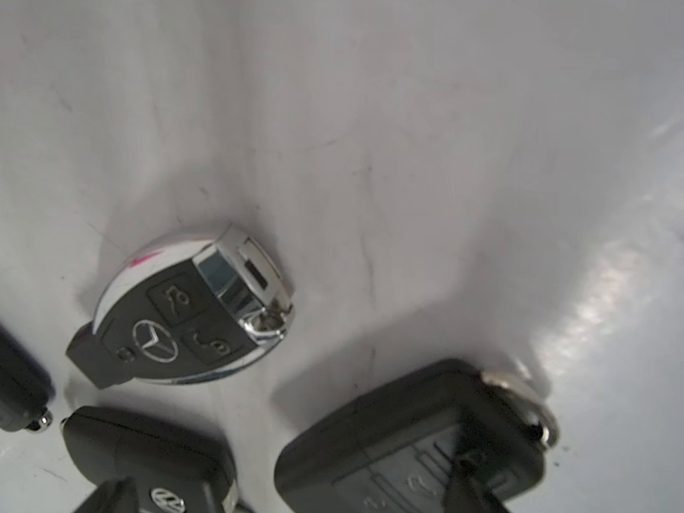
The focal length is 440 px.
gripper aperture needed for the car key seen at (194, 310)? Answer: Roughly 35 millimetres
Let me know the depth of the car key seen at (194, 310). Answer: Roughly 100 millimetres
